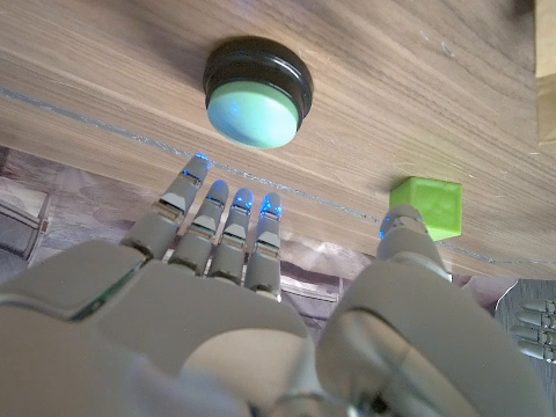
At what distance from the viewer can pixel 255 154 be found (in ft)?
1.034

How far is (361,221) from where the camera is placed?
20.23 inches

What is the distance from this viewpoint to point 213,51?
179mm

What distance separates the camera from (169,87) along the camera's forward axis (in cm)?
22.0

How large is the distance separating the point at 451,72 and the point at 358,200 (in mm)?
248

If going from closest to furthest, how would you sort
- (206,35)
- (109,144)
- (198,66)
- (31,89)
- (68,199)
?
(206,35), (198,66), (31,89), (109,144), (68,199)

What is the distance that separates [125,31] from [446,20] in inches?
7.67

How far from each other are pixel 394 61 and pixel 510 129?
0.117 m

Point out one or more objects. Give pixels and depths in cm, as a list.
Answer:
- button [257, 92]: 17.0 cm

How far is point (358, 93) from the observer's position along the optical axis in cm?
20.2

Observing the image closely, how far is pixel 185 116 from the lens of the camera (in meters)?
0.258

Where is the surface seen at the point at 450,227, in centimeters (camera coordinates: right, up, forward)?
(18.4, -2.0, 30.4)

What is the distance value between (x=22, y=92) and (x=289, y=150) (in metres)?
0.301

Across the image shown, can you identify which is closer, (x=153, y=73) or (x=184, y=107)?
(x=153, y=73)

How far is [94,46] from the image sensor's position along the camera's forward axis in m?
0.185

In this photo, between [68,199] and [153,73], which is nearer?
[153,73]

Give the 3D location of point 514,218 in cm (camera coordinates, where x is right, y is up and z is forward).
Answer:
(31.1, -1.3, 38.4)

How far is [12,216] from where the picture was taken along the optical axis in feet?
1.397
